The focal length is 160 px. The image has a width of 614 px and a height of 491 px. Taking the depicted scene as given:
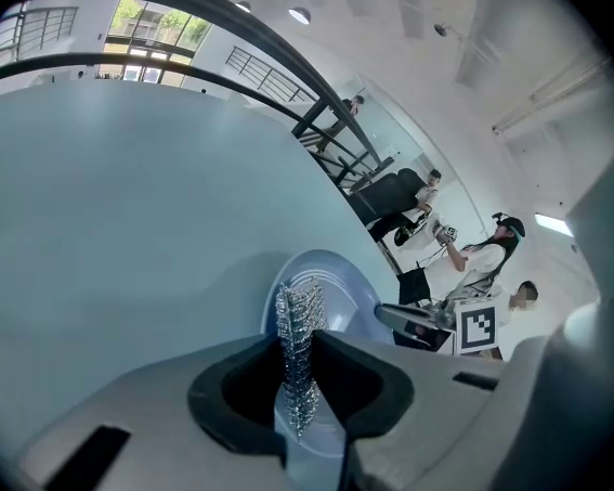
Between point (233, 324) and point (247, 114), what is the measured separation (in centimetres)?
58.4

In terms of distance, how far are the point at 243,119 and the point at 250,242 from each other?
40.8 centimetres

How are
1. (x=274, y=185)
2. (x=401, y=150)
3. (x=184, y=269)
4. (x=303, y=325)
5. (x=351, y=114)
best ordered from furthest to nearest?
(x=401, y=150)
(x=351, y=114)
(x=274, y=185)
(x=184, y=269)
(x=303, y=325)

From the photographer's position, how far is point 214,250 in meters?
0.16

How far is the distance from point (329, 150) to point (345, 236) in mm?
4072

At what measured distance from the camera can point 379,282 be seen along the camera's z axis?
0.46m

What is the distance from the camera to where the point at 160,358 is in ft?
0.27

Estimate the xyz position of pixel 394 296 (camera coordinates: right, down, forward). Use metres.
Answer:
(0.295, 0.167, 0.505)

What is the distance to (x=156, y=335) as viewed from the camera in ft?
0.29

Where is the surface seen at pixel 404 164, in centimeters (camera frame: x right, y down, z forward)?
(285.4, -236.4, 420.2)

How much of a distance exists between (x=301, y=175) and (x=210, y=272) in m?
0.37

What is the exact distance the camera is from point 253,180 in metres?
0.28

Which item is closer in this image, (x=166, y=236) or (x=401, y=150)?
(x=166, y=236)

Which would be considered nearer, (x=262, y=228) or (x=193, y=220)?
(x=193, y=220)

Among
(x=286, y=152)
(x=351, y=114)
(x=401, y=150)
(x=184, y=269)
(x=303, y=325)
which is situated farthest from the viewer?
(x=401, y=150)

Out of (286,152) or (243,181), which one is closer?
(243,181)

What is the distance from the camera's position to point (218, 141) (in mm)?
260

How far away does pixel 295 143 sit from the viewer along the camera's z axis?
0.55 m

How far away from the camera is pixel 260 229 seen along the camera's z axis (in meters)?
0.23

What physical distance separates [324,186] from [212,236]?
0.41 m

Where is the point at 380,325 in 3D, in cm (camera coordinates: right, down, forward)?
(13.1, 13.8, 25.8)

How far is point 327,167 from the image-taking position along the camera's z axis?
3.42 metres

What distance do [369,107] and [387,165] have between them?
2553mm
